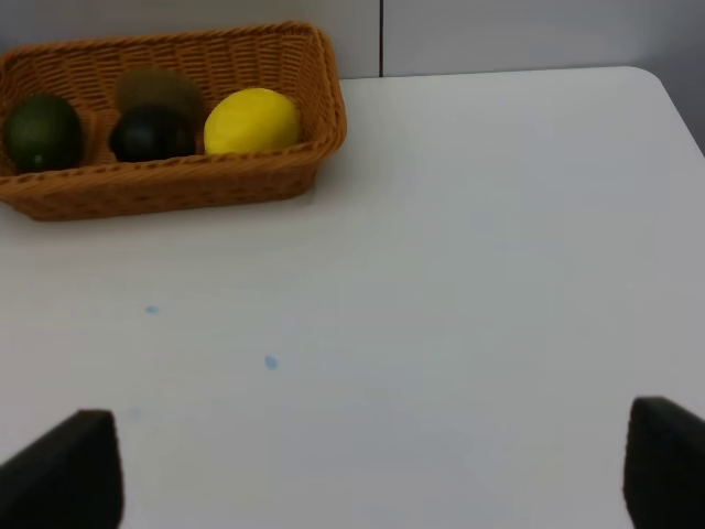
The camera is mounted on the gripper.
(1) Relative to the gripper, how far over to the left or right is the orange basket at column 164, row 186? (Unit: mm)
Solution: Something like 145 mm left.
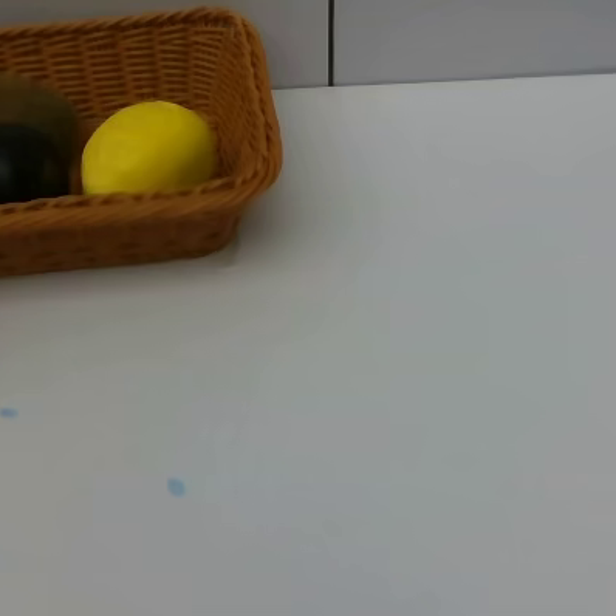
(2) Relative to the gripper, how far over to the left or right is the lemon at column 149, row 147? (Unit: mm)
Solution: Something like 80 mm left.
